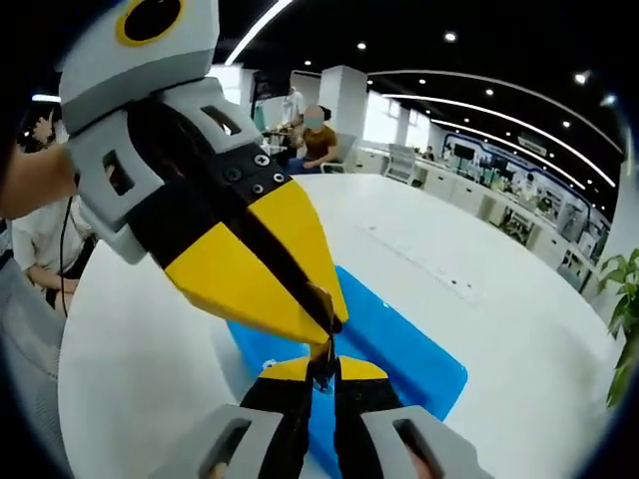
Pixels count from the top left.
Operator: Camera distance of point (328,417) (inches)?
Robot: 5.0 inches
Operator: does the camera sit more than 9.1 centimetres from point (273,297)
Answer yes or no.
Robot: No
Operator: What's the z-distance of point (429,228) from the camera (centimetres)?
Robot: 48.0 centimetres
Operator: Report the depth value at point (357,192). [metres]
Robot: 0.660 metres
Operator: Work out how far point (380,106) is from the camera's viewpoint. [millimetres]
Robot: 4271 millimetres
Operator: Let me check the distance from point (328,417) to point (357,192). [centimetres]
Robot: 63.4 centimetres
